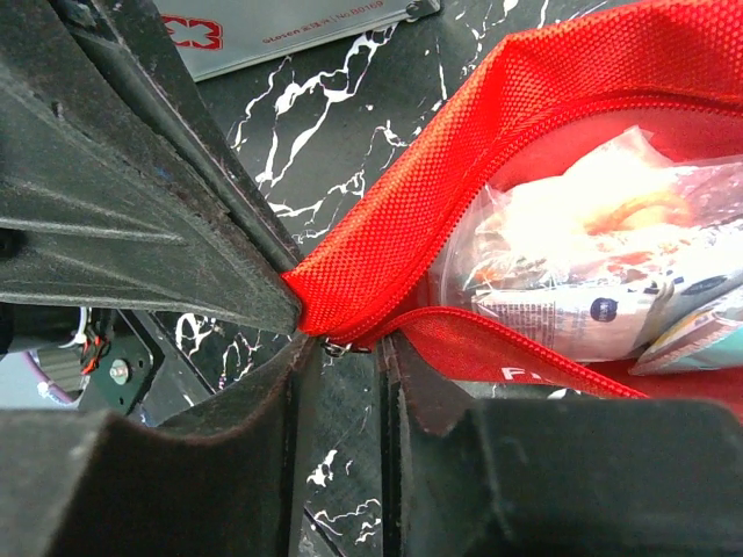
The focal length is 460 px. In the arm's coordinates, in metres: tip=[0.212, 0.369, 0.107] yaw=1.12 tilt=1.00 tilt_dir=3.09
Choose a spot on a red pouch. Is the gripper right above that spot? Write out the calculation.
Red pouch: pixel (656, 66)
Where the gripper would land: (444, 318)
Error right in the picture ≈ 0.087 m
Error up in the picture ≈ 0.064 m
Picture right, in the arm's axes = (cos(yaw), sin(yaw)) = (cos(1.12), sin(1.12)) = (0.436, 0.900)
Picture up, in the arm's axes = (-sin(yaw), cos(yaw)) = (-0.900, 0.436)
Move = error right × picture right + error up × picture up = 0.087 × (0.436, 0.900) + 0.064 × (-0.900, 0.436) = (-0.020, 0.106) m
Target = tip + move = (0.212, 0.369) + (-0.020, 0.106) = (0.192, 0.475) m
Distance to move = √((-0.020)² + 0.106²) = 0.108 m
Lined up (within 0.02 m)? 0.108 ≥ 0.02, so no
